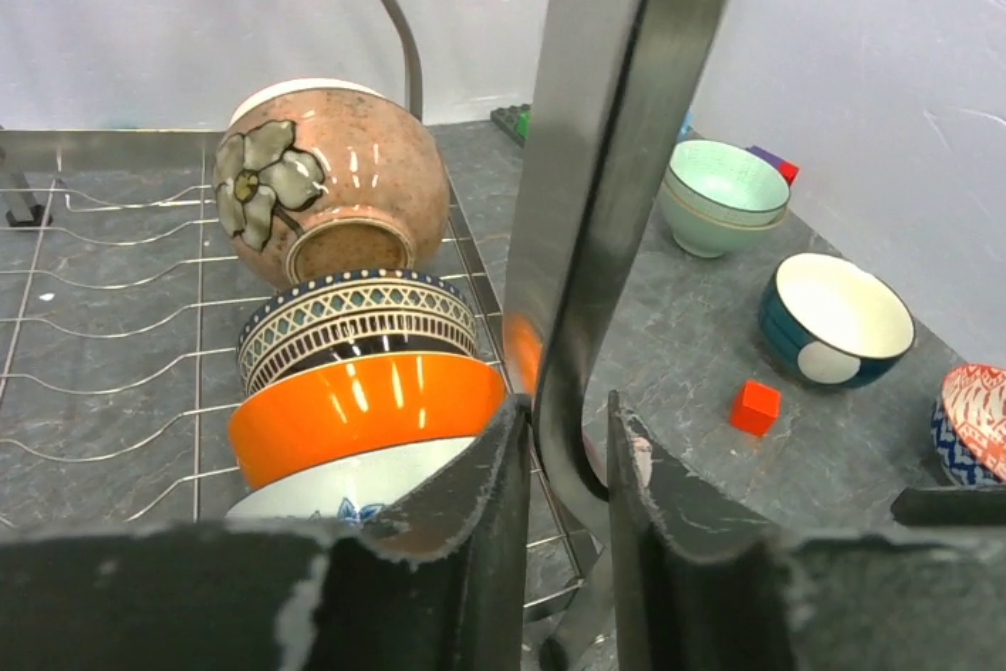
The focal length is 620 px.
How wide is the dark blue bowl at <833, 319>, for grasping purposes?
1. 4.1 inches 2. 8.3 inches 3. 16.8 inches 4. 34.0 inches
1
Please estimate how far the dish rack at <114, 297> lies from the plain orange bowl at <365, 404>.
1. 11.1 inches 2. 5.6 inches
1
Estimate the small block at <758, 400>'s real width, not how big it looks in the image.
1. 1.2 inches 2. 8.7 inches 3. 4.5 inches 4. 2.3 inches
1
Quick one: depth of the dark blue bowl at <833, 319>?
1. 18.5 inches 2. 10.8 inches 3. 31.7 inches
1
